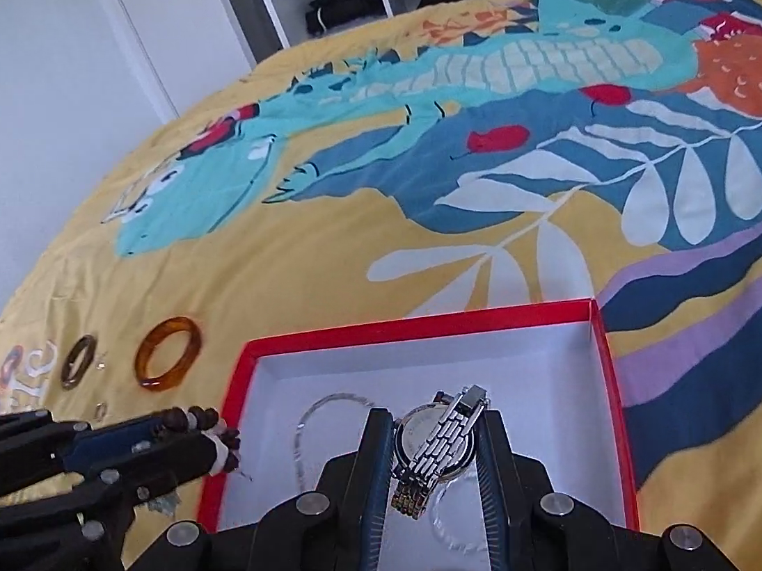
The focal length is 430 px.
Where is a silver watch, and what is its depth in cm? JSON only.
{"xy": [439, 444], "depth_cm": 11.3}
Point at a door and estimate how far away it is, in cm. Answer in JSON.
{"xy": [161, 13], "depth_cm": 137.2}
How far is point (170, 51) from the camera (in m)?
1.569
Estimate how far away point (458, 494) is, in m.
0.198
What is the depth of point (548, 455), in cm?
19.7
